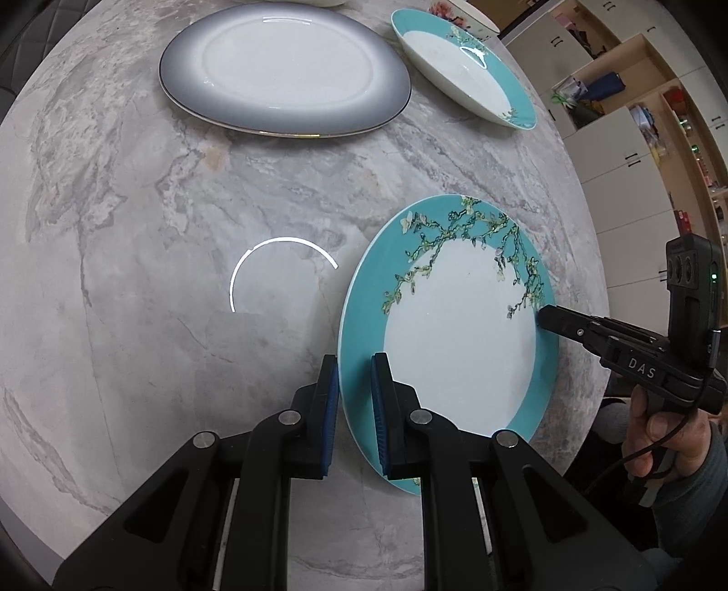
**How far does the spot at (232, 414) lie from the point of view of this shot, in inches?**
4.8 in

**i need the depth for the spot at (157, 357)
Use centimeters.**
11.2 cm

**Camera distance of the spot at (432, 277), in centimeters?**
15.5 cm

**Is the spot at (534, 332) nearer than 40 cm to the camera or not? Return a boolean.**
true

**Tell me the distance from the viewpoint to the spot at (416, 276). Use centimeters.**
15.0 cm

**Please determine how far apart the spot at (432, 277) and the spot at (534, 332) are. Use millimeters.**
111 mm

